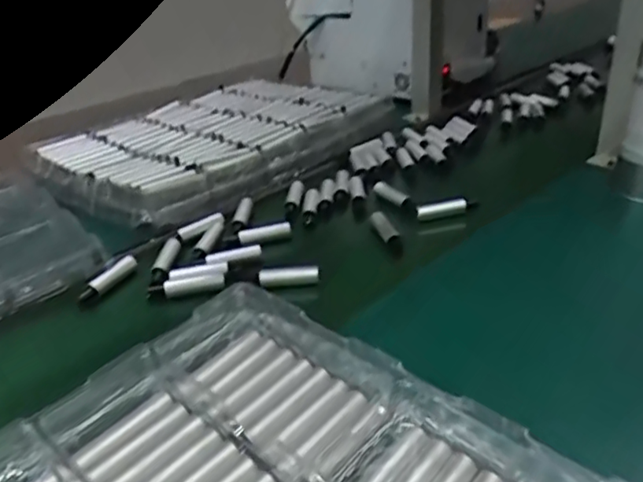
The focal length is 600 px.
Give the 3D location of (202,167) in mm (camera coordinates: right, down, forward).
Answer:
(-162, -100, 816)

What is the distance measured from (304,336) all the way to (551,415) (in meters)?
0.51

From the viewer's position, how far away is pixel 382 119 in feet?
3.41

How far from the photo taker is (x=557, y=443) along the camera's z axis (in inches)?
33.81

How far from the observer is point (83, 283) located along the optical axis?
664 mm

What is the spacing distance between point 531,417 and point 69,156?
0.78 meters

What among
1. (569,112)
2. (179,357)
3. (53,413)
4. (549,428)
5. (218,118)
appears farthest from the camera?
(569,112)

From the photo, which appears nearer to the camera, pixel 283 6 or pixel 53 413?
pixel 53 413

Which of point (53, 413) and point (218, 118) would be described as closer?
point (53, 413)

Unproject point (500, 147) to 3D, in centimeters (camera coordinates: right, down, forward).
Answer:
(32.4, -16.9, 108.5)

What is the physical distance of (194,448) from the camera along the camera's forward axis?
43.8 cm

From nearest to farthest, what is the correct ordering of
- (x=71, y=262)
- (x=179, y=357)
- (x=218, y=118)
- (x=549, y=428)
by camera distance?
(x=179, y=357) < (x=71, y=262) < (x=549, y=428) < (x=218, y=118)

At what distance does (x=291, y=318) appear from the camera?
504 mm

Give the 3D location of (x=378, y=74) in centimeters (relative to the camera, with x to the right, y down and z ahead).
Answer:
(11.3, -32.9, 118.3)

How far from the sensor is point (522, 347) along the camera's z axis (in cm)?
81.8

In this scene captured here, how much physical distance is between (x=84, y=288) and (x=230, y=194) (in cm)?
24.0

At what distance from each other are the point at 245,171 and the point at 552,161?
570 mm

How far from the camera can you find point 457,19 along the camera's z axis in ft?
4.16

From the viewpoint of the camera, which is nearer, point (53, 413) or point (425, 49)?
point (53, 413)

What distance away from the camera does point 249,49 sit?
1.23m

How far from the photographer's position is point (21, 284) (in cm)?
64.4

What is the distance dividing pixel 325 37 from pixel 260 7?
0.475 ft

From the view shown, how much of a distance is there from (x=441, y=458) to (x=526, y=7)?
53.56 inches
